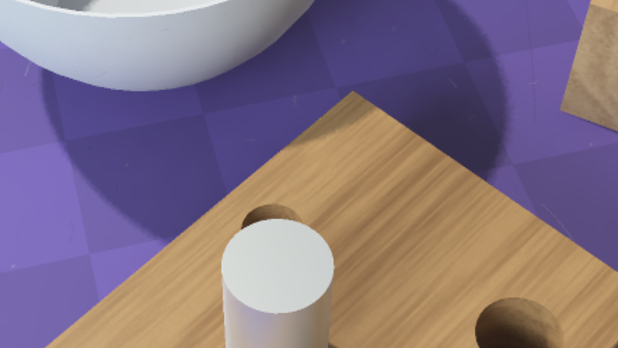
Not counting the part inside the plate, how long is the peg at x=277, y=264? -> 4.5 centimetres
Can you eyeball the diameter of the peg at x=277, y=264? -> 2.6 centimetres
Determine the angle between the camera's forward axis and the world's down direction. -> 38°
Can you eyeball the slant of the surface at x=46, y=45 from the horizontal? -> 78°
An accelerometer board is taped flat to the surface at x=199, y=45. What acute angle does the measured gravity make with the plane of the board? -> 11°
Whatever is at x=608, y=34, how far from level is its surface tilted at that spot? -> 90°
